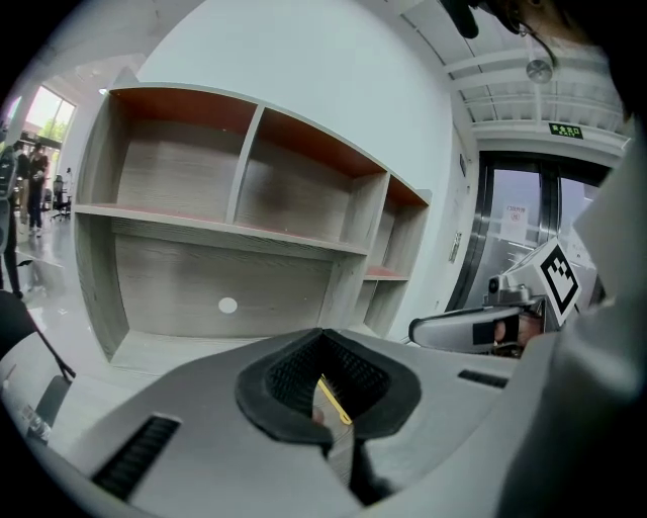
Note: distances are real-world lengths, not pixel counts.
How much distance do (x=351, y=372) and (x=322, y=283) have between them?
1.391 ft

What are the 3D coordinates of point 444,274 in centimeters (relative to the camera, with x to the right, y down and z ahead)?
(119.2, 17.5, 124.8)

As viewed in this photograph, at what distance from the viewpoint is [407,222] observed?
0.540m

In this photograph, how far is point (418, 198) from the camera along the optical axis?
0.443m

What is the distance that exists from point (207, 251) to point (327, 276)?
34.7cm

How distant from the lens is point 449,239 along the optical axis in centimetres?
114.6

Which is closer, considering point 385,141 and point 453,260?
point 385,141

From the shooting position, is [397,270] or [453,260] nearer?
[397,270]

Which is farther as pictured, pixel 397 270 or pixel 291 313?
pixel 397 270

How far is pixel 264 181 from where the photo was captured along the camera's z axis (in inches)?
13.05

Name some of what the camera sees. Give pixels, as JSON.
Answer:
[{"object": "glass door", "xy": [516, 233]}]

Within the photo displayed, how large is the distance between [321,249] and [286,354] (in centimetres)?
37.6

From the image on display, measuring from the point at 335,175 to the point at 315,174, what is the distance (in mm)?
61

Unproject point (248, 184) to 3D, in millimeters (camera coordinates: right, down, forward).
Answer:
(-171, -168, 316)

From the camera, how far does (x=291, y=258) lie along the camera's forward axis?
417mm

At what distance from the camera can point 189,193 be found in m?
0.258

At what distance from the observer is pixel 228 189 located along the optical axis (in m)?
0.300

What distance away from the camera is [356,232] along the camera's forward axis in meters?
0.410
